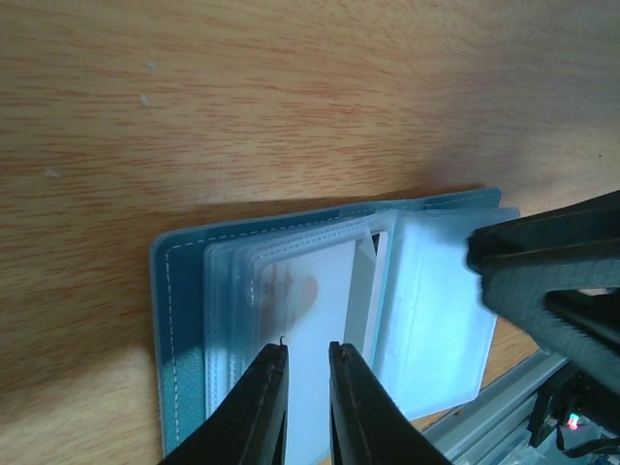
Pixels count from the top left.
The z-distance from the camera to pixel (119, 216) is 0.085 meters.
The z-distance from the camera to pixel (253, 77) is 0.094 meters.
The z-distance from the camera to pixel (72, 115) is 0.074 meters.
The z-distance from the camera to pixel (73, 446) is 0.096 meters.
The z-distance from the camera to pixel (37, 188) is 0.074 meters.
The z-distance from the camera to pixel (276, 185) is 0.108 meters.
